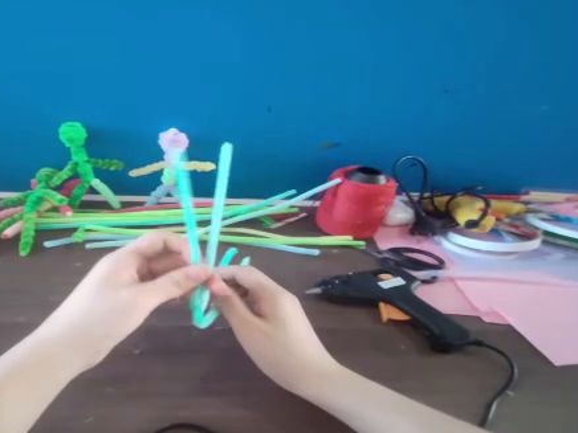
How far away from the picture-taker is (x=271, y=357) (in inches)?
11.30

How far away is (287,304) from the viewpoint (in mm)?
306

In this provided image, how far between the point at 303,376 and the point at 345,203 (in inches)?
9.55

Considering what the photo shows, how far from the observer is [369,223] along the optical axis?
480mm

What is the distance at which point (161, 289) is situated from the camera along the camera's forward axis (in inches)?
9.43

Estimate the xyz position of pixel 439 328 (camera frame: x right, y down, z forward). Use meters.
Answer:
(0.113, 0.117, 0.377)

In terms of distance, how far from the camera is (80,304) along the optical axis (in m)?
0.218

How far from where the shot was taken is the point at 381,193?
46.2cm

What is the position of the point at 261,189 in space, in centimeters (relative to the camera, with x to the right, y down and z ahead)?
(-10.5, -12.9, 155.3)

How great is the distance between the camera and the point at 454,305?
1.397 feet

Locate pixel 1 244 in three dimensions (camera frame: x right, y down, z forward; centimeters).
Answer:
(-28.7, 3.9, 37.6)

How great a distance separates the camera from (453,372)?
364 millimetres

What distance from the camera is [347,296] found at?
0.398m

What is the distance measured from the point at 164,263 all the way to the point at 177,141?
0.706 feet
